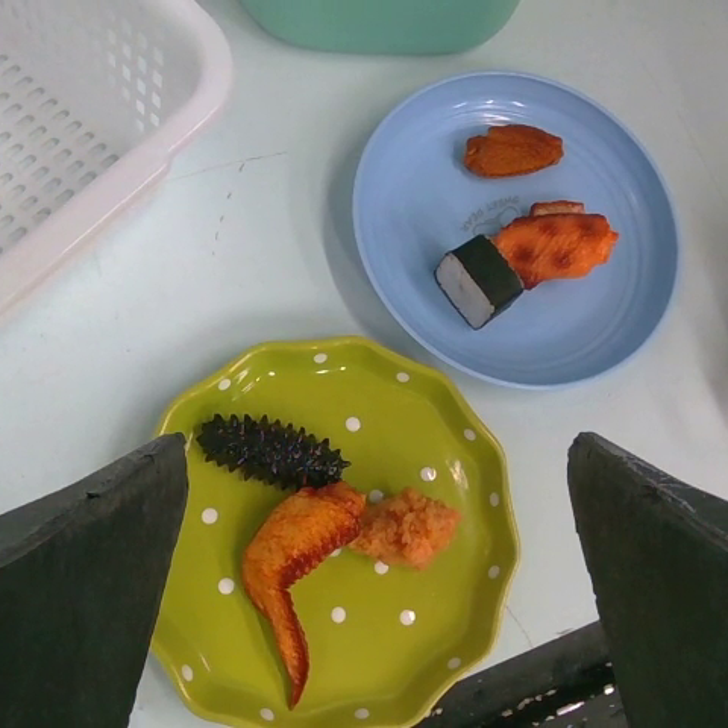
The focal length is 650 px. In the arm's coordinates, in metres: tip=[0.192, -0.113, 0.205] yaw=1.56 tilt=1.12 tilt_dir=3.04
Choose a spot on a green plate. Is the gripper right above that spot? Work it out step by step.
Green plate: at (337, 385)
Where the gripper would land: (321, 490)
Offset right in the image ≈ 0.010 m
Offset up in the image ≈ 0.056 m
Image right, in the arm's axes = (cos(yaw), sin(yaw)) = (cos(1.56), sin(1.56)) = (0.011, 1.000)
Image up, in the arm's axes = (-sin(yaw), cos(yaw)) = (-1.000, 0.011)
Move = offset right * image right + offset up * image up = 0.010 * (0.011, 1.000) + 0.056 * (-1.000, 0.011) = (-0.056, 0.011) m
New position = tip + move = (0.192, -0.113) + (-0.056, 0.011) = (0.136, -0.102) m
Length of the move = sqrt((-0.056)^2 + 0.011^2) = 0.057 m
Lined up (within 0.02 m)? 0.057 >= 0.02, so no
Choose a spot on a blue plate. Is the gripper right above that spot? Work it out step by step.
Blue plate: at (581, 322)
Where the gripper would land: (321, 490)
Offset right in the image ≈ 0.157 m
Offset up in the image ≈ 0.102 m
Image right, in the arm's axes = (cos(yaw), sin(yaw)) = (cos(1.56), sin(1.56)) = (0.011, 1.000)
Image up, in the arm's axes = (-sin(yaw), cos(yaw)) = (-1.000, 0.011)
Move = offset right * image right + offset up * image up = 0.157 * (0.011, 1.000) + 0.102 * (-1.000, 0.011) = (-0.100, 0.158) m
New position = tip + move = (0.192, -0.113) + (-0.100, 0.158) = (0.092, 0.045) m
Length of the move = sqrt((-0.100)^2 + 0.158^2) = 0.187 m
Lined up (within 0.02 m)? 0.187 >= 0.02, so no
